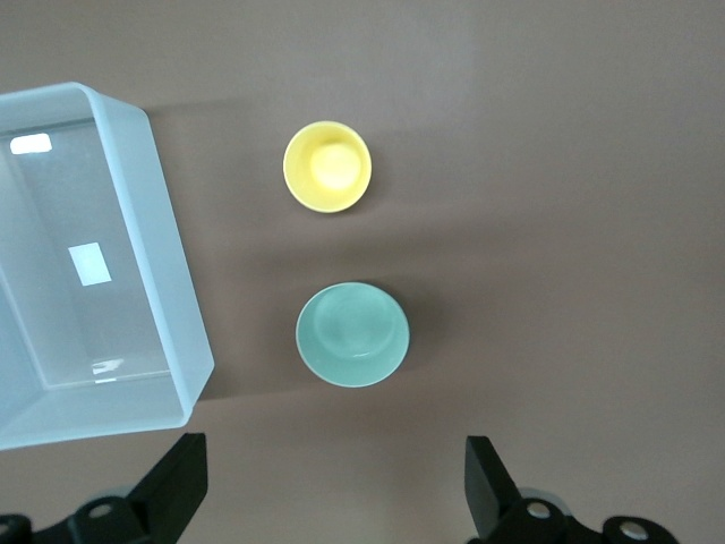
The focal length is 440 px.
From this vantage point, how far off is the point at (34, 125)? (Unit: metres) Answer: 0.444
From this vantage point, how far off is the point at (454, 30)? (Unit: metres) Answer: 0.424
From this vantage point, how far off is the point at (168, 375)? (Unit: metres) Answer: 0.533
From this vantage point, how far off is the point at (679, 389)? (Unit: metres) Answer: 0.527
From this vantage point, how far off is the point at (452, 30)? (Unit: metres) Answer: 0.424
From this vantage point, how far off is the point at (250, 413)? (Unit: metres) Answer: 0.548
